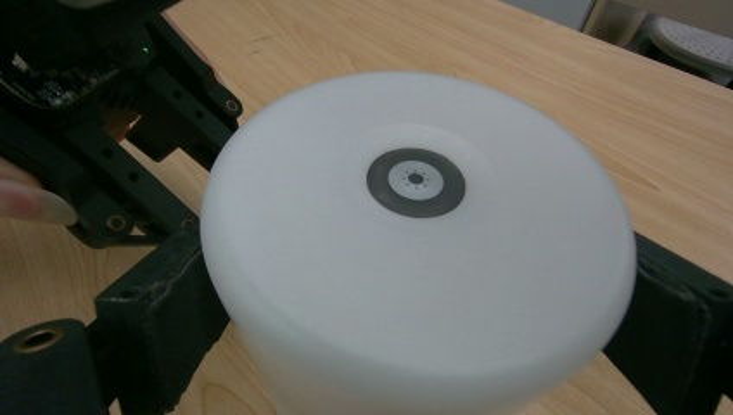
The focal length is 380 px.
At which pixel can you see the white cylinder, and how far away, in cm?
(415, 251), 6.0 cm

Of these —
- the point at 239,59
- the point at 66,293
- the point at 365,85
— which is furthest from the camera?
the point at 239,59

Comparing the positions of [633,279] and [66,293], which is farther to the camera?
[66,293]

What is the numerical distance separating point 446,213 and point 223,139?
0.370ft

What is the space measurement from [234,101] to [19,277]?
0.482 ft

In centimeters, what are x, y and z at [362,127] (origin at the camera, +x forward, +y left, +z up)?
(7.9, 0.1, 1.7)

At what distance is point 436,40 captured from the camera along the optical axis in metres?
0.377

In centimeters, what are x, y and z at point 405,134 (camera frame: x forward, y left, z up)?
(7.8, -0.8, 1.5)

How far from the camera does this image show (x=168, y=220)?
125mm

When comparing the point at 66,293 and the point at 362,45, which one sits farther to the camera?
the point at 362,45

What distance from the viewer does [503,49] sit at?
37.2cm

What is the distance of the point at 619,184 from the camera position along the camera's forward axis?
250 millimetres

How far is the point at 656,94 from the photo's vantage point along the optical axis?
327mm

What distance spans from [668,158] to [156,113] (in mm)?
325

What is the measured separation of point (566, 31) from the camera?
0.407 metres

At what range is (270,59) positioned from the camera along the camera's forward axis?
1.117 feet

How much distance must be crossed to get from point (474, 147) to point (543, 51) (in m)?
0.365

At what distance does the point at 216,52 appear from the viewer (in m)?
0.344
